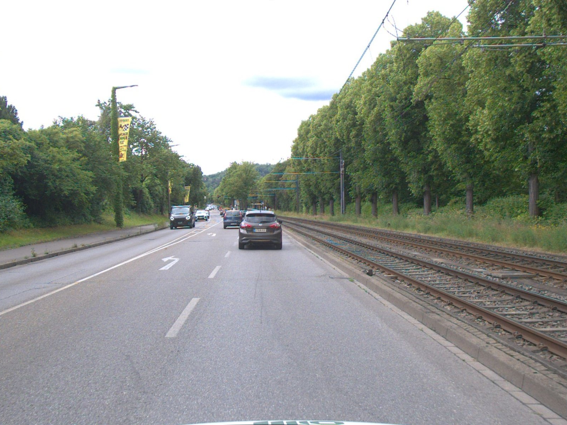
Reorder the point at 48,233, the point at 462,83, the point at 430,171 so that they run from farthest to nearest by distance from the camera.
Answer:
the point at 430,171 → the point at 462,83 → the point at 48,233

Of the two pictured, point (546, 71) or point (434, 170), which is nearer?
point (546, 71)

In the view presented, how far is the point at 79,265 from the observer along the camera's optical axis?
681 inches

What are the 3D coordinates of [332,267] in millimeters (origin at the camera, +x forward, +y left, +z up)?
(15459, -1306, -1423)

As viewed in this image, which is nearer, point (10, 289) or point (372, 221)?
point (10, 289)

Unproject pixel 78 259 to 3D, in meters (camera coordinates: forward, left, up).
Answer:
(19.85, 7.18, -1.57)

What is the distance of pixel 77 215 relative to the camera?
40.2m

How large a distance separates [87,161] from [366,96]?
82.0 ft

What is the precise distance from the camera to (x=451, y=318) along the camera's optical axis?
7604mm

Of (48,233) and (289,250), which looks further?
(48,233)

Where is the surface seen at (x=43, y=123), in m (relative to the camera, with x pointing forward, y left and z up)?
(33.05, 14.04, 4.94)

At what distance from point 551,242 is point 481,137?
13.1m

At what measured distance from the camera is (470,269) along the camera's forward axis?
15.5 meters

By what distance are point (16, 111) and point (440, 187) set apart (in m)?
39.1

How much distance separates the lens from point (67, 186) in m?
31.5

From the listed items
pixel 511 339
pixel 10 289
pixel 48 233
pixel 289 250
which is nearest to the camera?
pixel 511 339

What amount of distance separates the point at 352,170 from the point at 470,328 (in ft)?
198

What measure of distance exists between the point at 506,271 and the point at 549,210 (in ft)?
44.3

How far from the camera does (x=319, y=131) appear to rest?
73.5 metres

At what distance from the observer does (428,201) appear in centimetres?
4283

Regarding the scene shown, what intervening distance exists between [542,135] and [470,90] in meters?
9.84

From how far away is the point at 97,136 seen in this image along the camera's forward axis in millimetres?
40292

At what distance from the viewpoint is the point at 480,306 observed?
914cm
